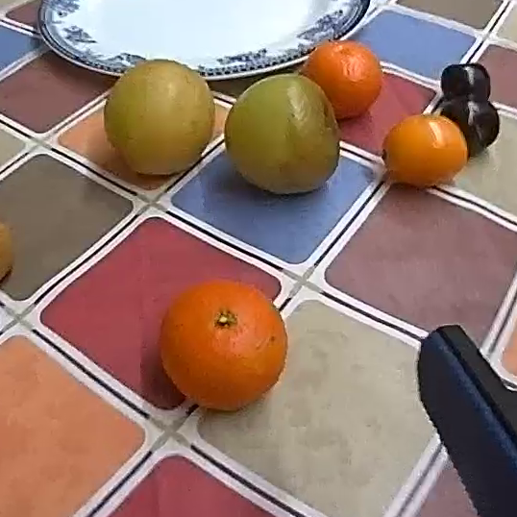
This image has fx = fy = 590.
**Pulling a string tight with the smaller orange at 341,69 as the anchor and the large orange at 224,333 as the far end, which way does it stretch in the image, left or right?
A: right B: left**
B

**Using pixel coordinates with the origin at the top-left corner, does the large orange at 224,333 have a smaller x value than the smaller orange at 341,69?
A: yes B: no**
A

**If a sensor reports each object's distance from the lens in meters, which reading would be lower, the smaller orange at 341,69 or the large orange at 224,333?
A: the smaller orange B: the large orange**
B

